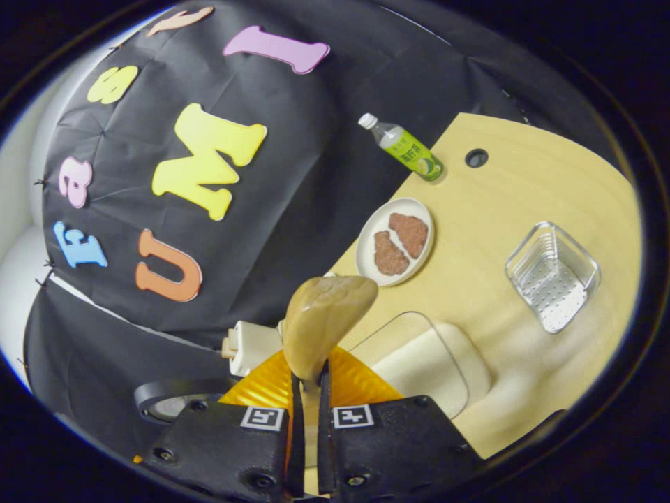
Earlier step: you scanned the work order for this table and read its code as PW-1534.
**For the green bottle at (406, 149) and the spot at (326, 325), which is farther from the camera? Tell me briefly.**
I'd go with the green bottle.

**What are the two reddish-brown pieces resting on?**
The two reddish-brown pieces are on a white plate.

**Can you see whether the spot at (250, 345) or point (285, 369) is farther from the camera? Tell me briefly.**
That's the spot at (250, 345).

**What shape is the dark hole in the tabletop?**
Round

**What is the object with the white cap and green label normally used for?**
Holding a drink

**What's the camera depth reading for point (307, 329)? Tell me briefly.**
I'd estimate 86 mm.

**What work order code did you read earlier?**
PW-1534

